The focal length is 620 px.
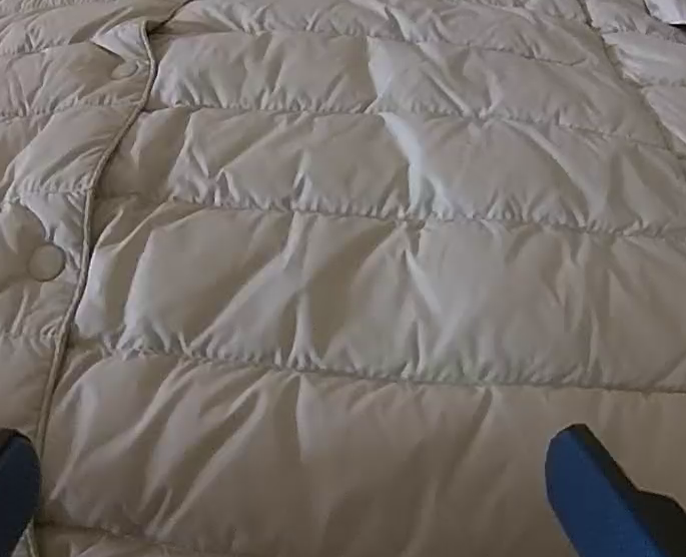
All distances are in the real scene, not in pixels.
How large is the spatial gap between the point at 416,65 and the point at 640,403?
0.14 m

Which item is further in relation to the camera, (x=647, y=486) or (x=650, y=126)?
(x=650, y=126)

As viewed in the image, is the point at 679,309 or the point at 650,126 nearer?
the point at 679,309

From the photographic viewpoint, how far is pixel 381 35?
8.86 inches

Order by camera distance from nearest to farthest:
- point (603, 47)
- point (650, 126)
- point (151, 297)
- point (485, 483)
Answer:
1. point (485, 483)
2. point (151, 297)
3. point (650, 126)
4. point (603, 47)

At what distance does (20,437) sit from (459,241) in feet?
0.39

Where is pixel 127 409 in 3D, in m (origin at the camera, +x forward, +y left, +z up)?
(0.136, 0.050, -0.031)

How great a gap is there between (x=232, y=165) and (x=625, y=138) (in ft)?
0.43

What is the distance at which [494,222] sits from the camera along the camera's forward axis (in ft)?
0.55

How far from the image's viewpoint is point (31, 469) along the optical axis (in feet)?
0.33

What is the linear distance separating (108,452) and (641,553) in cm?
11.2

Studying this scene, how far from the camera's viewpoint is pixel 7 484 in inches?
3.57

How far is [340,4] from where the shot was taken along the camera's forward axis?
23.9 centimetres

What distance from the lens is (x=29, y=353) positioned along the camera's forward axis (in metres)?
0.14

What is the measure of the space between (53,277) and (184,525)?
7.7 centimetres

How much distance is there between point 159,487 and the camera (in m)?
0.13

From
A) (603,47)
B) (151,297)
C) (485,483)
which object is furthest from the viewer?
(603,47)

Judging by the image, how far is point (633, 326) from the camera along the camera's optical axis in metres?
0.15

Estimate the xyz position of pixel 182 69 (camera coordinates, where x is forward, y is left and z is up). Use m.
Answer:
(0.209, 0.057, 0.076)

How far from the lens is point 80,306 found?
151mm

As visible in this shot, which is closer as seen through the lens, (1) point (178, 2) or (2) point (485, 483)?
(2) point (485, 483)

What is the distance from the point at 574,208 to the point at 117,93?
0.16 m

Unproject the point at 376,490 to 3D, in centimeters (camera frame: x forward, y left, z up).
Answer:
(12.9, -0.8, -4.6)
